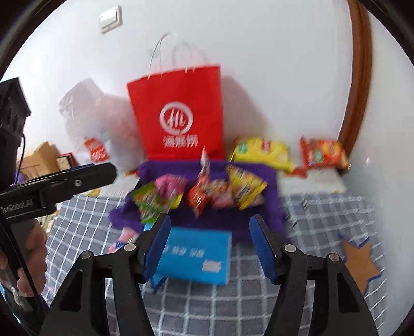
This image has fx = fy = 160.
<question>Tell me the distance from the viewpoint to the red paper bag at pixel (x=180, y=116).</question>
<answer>~36.3 centimeters</answer>
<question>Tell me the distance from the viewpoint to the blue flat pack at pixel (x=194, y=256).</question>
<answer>~21.8 centimeters</answer>
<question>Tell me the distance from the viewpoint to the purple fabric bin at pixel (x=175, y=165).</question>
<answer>~43.2 centimeters</answer>
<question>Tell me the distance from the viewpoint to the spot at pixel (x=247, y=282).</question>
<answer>~22.4 centimeters</answer>
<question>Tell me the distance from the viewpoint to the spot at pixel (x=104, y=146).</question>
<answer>~38.4 centimeters</answer>
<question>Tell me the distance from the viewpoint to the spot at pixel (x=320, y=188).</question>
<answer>~36.2 centimeters</answer>
